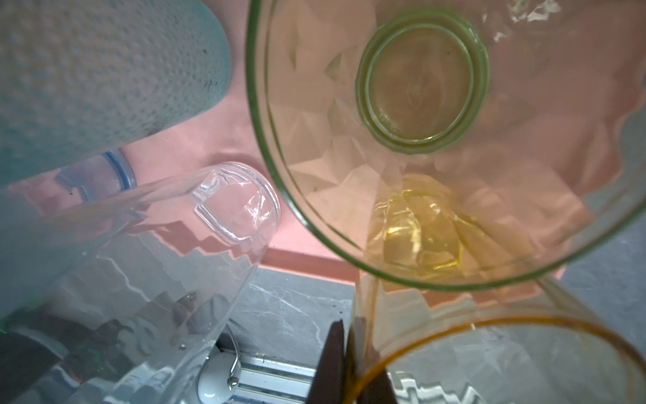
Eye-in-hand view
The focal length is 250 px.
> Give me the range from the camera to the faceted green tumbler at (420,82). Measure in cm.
About 12.2cm from the camera.
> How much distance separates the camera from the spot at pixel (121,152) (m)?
Close to 0.185m.
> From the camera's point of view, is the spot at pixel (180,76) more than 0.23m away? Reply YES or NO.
NO
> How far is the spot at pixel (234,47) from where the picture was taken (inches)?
About 5.5in from the camera.
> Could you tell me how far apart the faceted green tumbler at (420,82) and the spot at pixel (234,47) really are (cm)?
10.2cm or so.
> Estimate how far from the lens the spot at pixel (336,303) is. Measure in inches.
It's 7.7in away.
